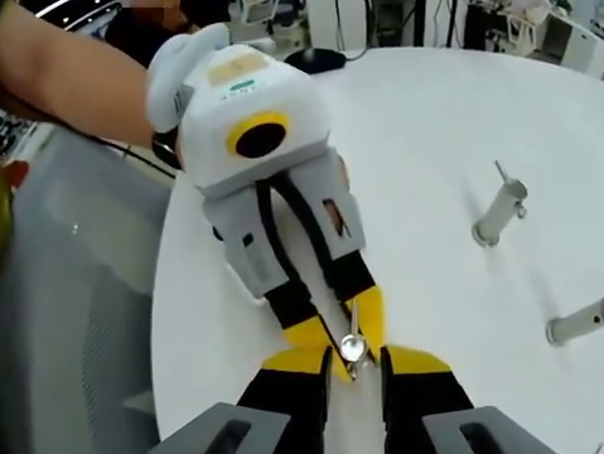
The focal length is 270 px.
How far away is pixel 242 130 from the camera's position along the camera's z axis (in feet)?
0.309

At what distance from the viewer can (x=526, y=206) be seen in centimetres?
18.8

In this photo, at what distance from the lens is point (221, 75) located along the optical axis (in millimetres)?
91

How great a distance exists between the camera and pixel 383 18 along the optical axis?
5.066ft

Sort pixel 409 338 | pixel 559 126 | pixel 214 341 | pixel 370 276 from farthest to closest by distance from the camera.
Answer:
pixel 559 126 → pixel 214 341 → pixel 409 338 → pixel 370 276

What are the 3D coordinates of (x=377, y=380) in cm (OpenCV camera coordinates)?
(4.6, 10.0, 14.9)

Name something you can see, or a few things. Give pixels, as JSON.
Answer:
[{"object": "plain metal pin", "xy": [580, 320]}]

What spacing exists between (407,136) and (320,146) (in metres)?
0.177

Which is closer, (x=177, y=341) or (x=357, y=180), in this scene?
(x=177, y=341)

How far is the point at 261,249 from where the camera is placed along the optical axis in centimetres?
13.8

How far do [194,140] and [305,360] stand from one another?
0.306ft

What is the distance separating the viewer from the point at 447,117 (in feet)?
0.891

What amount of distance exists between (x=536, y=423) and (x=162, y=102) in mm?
298

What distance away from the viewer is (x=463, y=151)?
9.36 inches

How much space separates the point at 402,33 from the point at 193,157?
91.06 inches

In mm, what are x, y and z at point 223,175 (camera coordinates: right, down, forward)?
(-35, -23, 115)

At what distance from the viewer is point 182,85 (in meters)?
0.096
